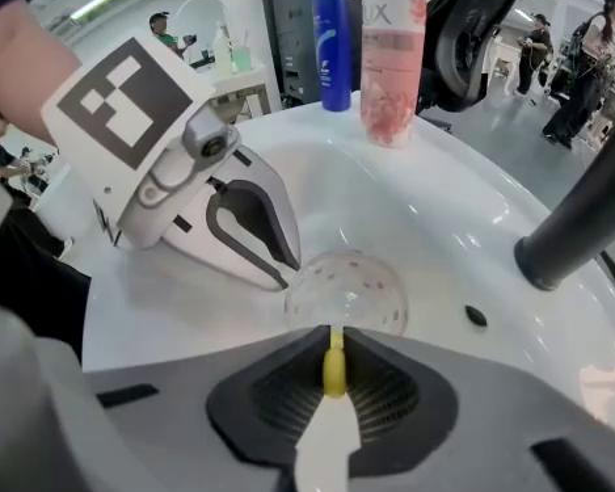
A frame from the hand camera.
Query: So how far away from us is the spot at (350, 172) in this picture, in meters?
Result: 0.201 meters
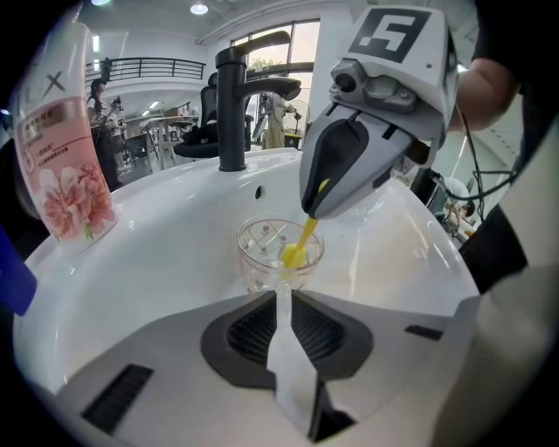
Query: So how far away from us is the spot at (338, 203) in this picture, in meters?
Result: 0.104 meters
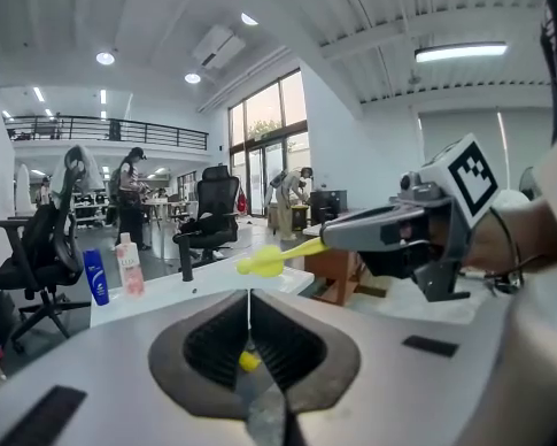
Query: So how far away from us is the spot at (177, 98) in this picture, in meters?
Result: 4.586 meters
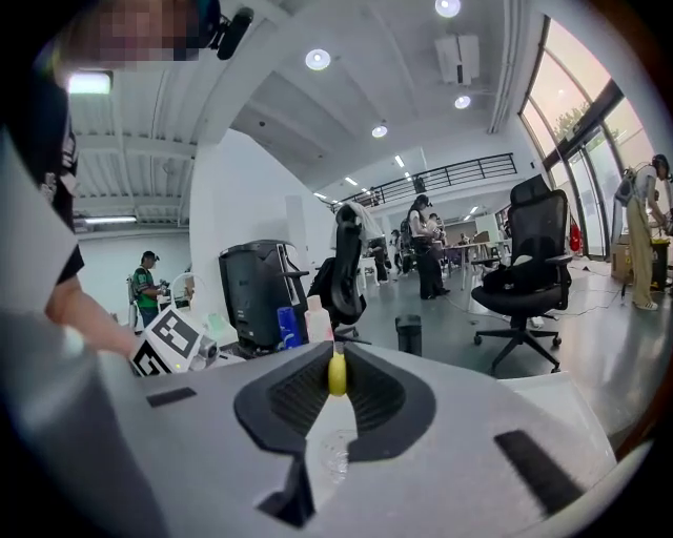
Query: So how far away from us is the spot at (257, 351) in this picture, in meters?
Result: 1.191 meters
